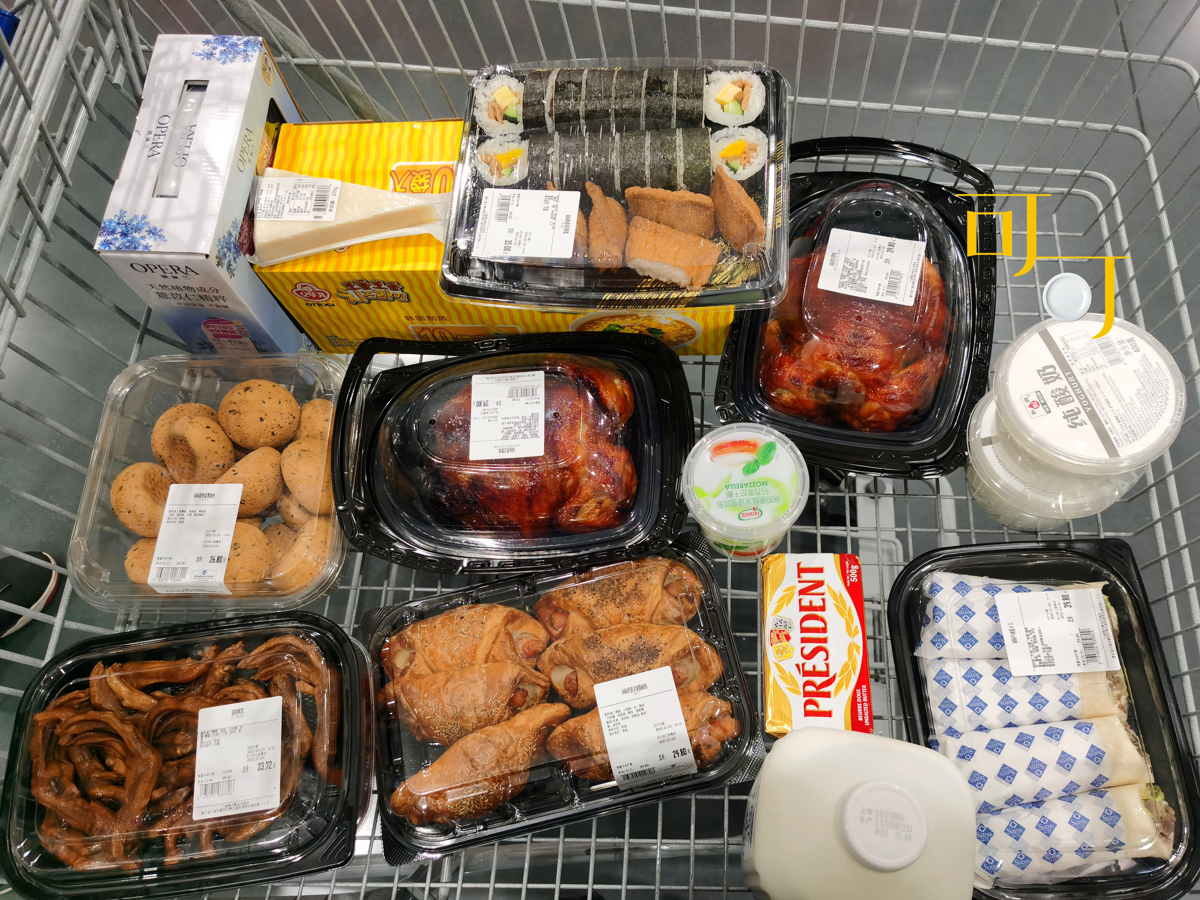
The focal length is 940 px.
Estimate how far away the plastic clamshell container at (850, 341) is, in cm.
81.8
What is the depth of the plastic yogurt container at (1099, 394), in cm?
73.4
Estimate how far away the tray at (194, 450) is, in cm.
81.4
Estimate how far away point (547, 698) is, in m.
0.711
